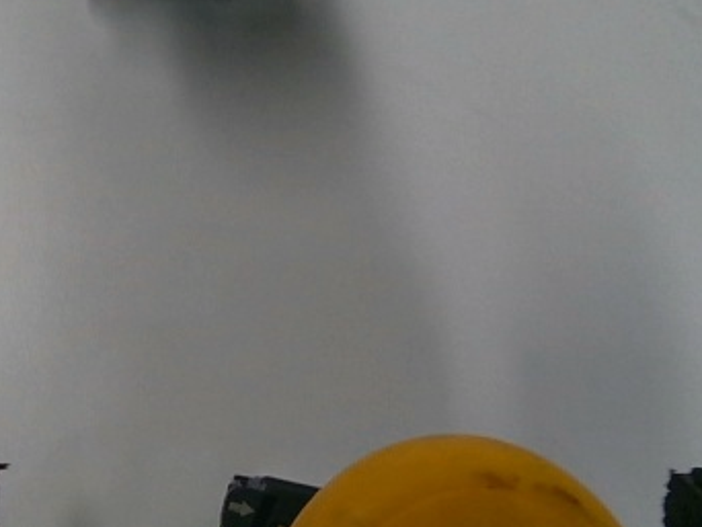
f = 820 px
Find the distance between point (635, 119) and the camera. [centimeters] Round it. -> 19
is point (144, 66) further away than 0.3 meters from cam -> no
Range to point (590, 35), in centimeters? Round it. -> 19
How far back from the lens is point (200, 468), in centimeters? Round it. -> 15
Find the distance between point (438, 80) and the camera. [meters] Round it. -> 0.18
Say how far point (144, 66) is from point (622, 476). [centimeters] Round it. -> 13
